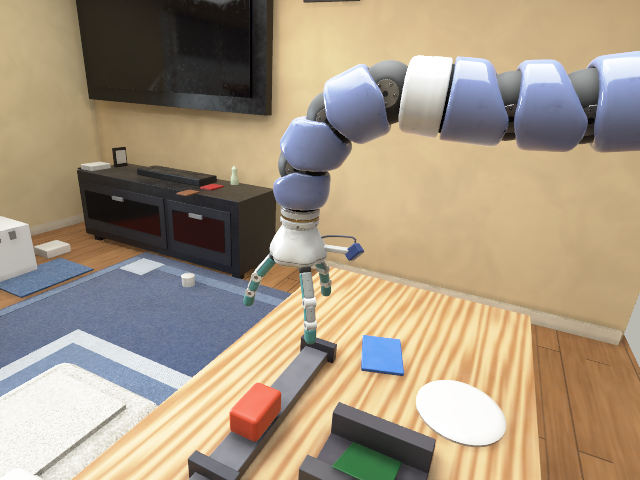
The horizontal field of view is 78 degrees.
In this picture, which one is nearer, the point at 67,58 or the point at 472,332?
the point at 472,332

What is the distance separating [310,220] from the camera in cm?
58.4

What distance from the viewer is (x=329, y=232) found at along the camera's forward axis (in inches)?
128.20

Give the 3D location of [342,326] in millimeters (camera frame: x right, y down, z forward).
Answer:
(63, 242, 1107)

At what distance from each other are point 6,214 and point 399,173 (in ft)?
11.100

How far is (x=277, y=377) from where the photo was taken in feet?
2.935

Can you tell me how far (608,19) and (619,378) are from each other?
6.501 ft

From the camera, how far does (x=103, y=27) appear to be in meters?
3.430

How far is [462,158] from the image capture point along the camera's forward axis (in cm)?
265.5

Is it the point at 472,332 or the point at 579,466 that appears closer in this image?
the point at 472,332

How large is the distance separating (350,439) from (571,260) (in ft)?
7.967

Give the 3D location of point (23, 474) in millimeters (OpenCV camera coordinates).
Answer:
(-815, 644, 1086)

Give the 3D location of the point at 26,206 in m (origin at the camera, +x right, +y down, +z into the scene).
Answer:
(-2.669, -0.305, 3.596)

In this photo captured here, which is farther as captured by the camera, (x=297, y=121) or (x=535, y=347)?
(x=535, y=347)

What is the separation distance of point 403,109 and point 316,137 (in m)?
0.113

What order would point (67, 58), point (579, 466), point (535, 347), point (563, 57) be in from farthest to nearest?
point (67, 58), point (535, 347), point (563, 57), point (579, 466)

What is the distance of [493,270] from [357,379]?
219.7cm

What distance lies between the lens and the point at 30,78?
3.419m

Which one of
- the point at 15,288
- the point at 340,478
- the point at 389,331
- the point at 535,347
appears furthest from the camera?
the point at 15,288

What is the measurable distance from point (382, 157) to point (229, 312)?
5.029ft

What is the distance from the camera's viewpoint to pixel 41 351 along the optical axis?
210.9cm

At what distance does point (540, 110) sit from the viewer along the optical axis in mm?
430

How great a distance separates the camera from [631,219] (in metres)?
2.354
